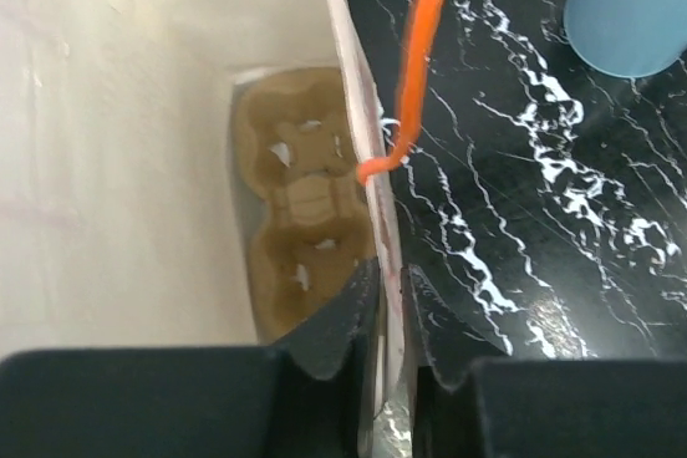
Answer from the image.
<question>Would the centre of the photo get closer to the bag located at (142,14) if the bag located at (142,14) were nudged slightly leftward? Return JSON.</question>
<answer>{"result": "no"}</answer>
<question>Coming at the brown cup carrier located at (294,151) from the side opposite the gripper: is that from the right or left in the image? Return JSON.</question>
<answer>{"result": "left"}</answer>
